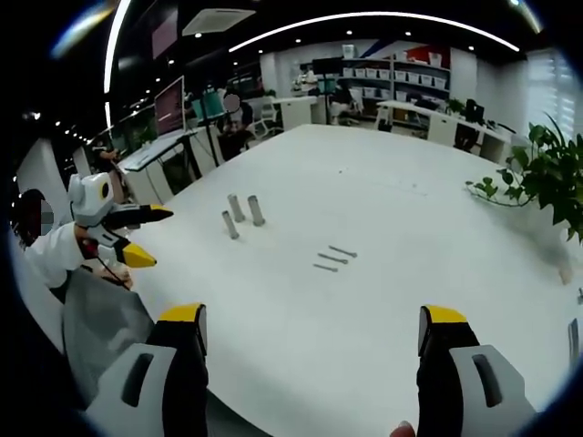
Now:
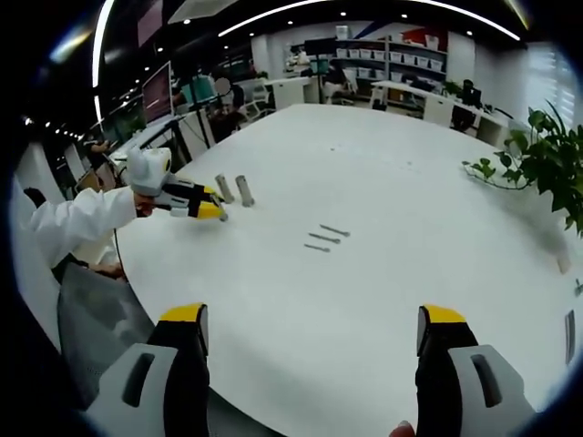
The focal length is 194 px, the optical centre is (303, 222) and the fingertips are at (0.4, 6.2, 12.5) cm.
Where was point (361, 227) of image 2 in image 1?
[367, 247]
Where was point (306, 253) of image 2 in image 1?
[314, 272]
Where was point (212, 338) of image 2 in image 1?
[211, 338]
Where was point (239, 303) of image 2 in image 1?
[247, 319]
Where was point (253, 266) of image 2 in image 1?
[263, 284]
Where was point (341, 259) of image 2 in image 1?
[348, 279]
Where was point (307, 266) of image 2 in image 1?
[315, 285]
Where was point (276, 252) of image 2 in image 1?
[286, 271]
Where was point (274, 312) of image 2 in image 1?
[282, 328]
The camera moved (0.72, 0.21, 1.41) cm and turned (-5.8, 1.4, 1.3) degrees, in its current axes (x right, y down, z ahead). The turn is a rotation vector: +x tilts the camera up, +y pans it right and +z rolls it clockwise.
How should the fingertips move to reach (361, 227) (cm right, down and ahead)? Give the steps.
In image 1: (367, 247)
Lens distortion: small
Without the rotation = (367, 247) rotated by (5.8, -1.4, -1.3) degrees = (362, 226)
Parallax in x = 362 - 361 = 1 px, too small to triangulate
Estimated depth ≈ 31.4 cm
Right of the camera ≈ 9.7 cm
Down from the camera ≈ 0.7 cm
From the fingertips = (right, down, depth) - fingertips = (9.7, 0.7, 31.4) - (0.4, 6.2, 12.5) = (9.3, -5.5, 18.9) cm
Would closing now pinch that exact spot? no
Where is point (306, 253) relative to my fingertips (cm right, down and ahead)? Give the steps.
In image 1: (314, 272)
Lens distortion: small
Without the rotation = (314, 272) rotated by (5.8, -1.4, -1.3) degrees = (310, 251)
Parallax in x = 310 - 306 = 4 px, too small to triangulate
Estimated depth ≈ 28.9 cm
Right of the camera = (x - centre x) * depth / focal length = (306 - 303) * 28.9 / 194 = 0.4 cm
Down from the camera = (y - centre y) * depth / focal length = (253 - 222) * 28.9 / 194 = 4.6 cm
From the fingertips = (right, down, depth) - fingertips = (0.4, 4.6, 28.9) - (0.4, 6.2, 12.5) = (0.0, -1.6, 16.4) cm
Would closing now pinch that exact spot? no
